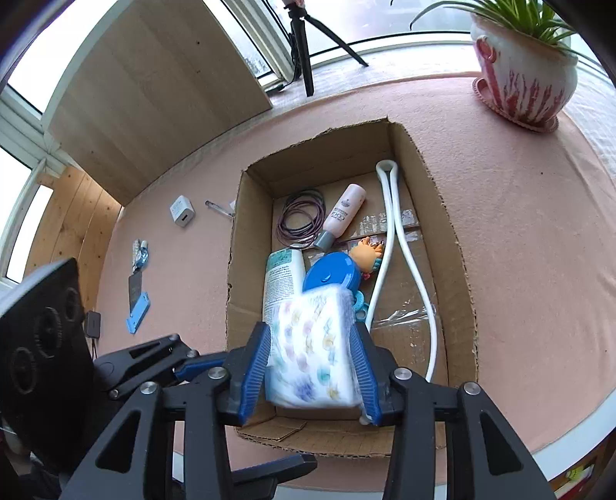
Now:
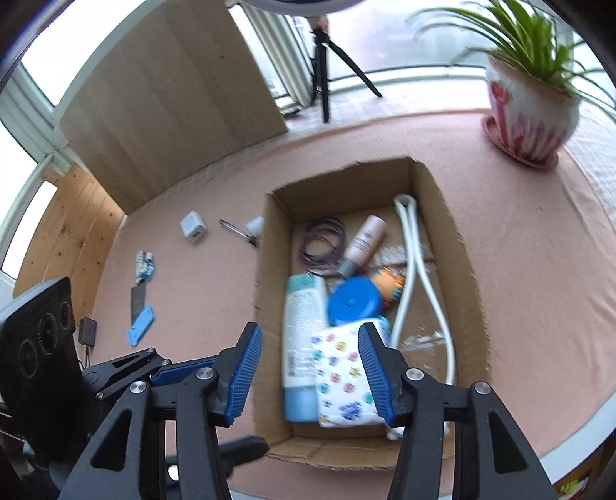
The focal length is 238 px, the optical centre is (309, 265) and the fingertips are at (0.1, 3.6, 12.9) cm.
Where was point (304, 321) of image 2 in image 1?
[280, 298]
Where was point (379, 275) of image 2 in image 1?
[357, 246]
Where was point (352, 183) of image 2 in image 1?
[328, 152]
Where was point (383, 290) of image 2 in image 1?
[361, 261]
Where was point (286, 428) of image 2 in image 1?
[268, 408]
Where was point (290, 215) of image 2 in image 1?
[269, 190]
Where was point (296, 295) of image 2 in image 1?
[274, 272]
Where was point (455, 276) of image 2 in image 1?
[439, 245]
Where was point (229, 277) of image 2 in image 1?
[215, 257]
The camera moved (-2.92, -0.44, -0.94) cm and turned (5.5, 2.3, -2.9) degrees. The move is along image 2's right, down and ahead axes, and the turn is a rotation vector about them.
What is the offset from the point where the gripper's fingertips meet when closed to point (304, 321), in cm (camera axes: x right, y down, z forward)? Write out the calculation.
In image 1: (280, 298)
Lens distortion: small
Without the rotation = (280, 298) rotated by (-5.5, -2.3, 2.9) degrees = (267, 320)
Shift in x = 267 − 304 = -37 px
Pixels from centre = 267 − 309 = -42 px
Depth = (focal length × move right − pixels from centre × move ahead) / shift = (238 × (-2.92) − (-42) × (-0.94)) / (-37) = (-694.96 − 39.48) / (-37) = -734.44 / (-37) = 19.8 cm
Right of the camera = (x − centre x) × depth / focal length = (304 − 309) × 19.8 / 238 = -0.4 cm
Down from the camera = (y − centre y) × depth / focal length = (321 − 265) × 19.8 / 238 = 4.7 cm
From the fingertips = (right, down, depth) − fingertips = (-0.4, 4.7, 19.8) − (0.1, 3.6, 12.9) = (-0.5, 1.1, 6.9) cm
Is that point where the fingertips would close? no
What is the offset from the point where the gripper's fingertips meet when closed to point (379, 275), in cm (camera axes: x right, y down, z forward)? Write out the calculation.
In image 1: (357, 246)
Lens distortion: small
Without the rotation = (357, 246) rotated by (-5.5, -2.3, 2.9) degrees = (347, 271)
Shift in x = 347 − 379 = -32 px
Pixels from centre = 347 − 309 = 38 px
Depth = (focal length × move right − pixels from centre × move ahead) / shift = (238 × (-2.92) − 38 × (-0.94)) / (-32) = (-694.96 − (-35.72)) / (-32) = -659.24 / (-32) = 20.6 cm
Right of the camera ≈ 6.3 cm
Down from the camera ≈ 0.9 cm
From the fingertips = (right, down, depth) − fingertips = (6.3, 0.9, 20.6) − (0.1, 3.6, 12.9) = (6.2, -2.7, 7.7) cm
Is that point where the fingertips would close? no
